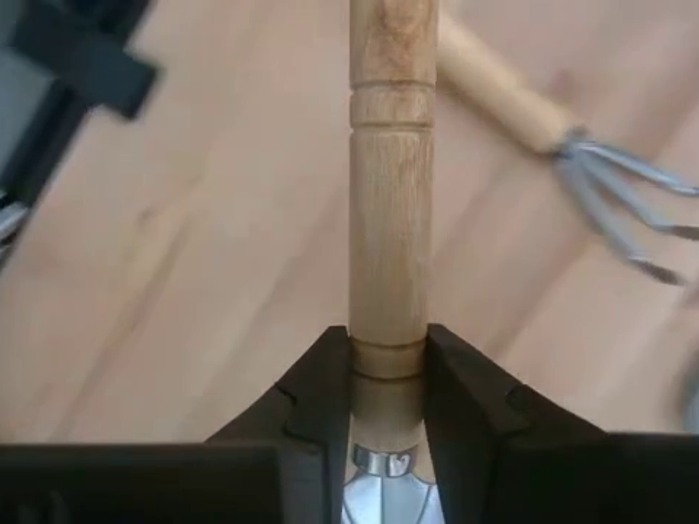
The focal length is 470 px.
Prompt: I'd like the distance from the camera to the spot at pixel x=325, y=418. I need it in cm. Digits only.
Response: 6.3

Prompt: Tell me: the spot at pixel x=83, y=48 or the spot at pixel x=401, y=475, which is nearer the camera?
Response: spot at pixel x=401, y=475

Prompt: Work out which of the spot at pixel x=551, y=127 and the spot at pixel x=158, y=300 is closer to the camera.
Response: spot at pixel x=551, y=127

